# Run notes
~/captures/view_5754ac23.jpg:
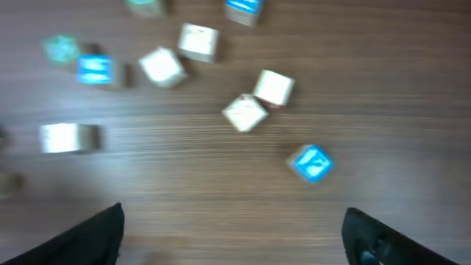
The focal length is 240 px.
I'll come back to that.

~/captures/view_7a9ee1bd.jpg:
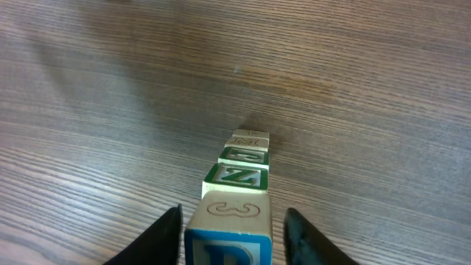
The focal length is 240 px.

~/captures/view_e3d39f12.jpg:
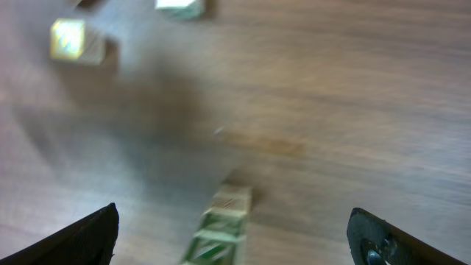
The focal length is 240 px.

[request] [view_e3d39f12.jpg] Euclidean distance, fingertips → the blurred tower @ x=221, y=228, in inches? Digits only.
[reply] 3.0
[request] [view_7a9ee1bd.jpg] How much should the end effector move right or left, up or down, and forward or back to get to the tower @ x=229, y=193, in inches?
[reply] left 0.1, up 0.1, forward 0.5
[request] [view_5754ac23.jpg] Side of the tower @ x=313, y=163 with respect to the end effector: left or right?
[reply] right
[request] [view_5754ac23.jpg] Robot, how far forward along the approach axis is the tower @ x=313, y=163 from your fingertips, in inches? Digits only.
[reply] 5.5
